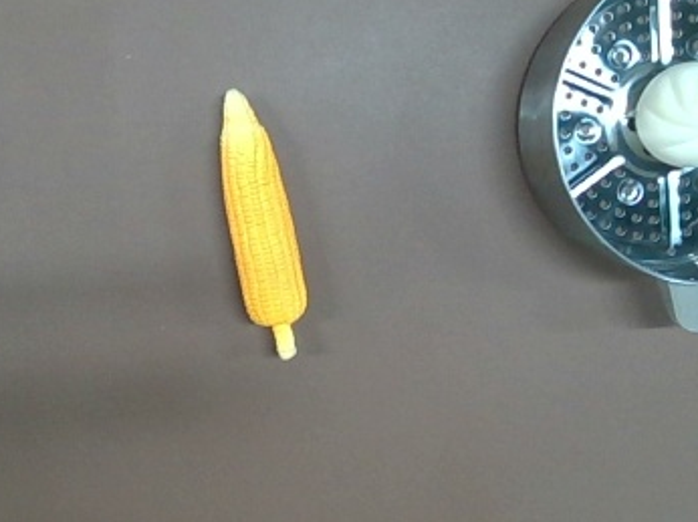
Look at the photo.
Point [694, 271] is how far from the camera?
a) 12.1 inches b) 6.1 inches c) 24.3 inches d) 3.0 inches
c
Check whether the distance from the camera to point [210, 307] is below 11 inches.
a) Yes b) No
b
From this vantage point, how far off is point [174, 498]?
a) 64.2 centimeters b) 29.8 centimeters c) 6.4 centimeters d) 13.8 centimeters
a
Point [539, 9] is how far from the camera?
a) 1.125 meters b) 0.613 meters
b
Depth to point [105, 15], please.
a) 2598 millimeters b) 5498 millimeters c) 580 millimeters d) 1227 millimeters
c
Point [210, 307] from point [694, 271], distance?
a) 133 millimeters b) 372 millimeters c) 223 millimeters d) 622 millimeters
b
